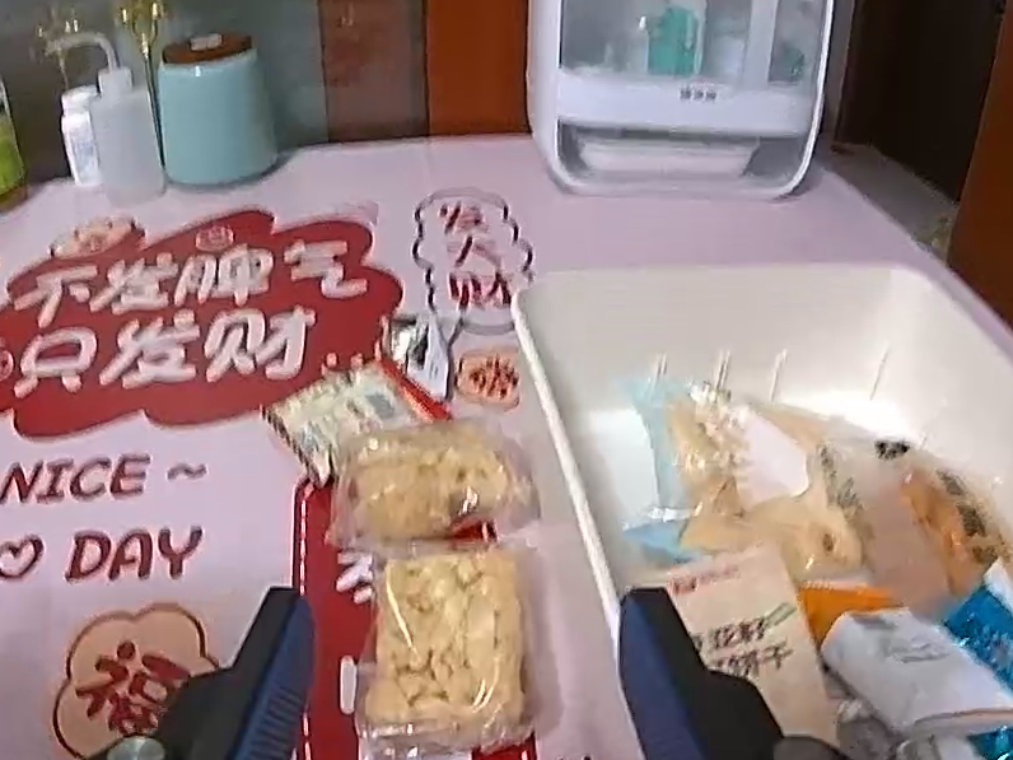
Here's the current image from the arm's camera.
> To get the teal canister centred in the shot as soon as possible, should the camera turn right or left?
left
> If the frame were rotated by one half-turn, where would the teal canister sit relative to the packet at (446, 672), left or right?
right
> Would the packet at (446, 672) need a longer hook than the teal canister to pull it in to the camera?
no
> Would the teal canister need a longer hook than the packet at (446, 672) to pull it in to the camera?
yes
